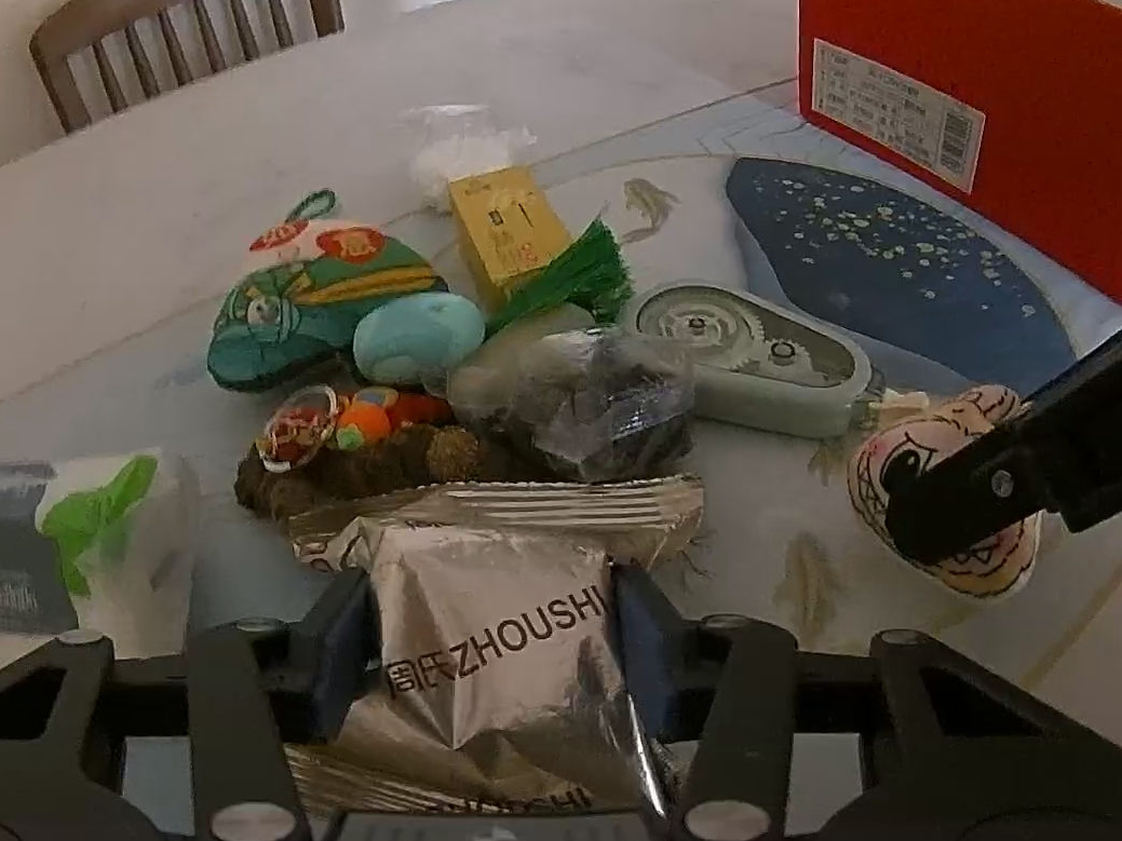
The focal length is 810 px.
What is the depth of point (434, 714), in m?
0.13
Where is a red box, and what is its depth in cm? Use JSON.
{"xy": [1103, 98], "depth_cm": 21.4}
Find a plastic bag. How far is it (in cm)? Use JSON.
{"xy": [598, 406], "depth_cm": 20.3}
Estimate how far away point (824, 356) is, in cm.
22.7
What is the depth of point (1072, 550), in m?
0.18
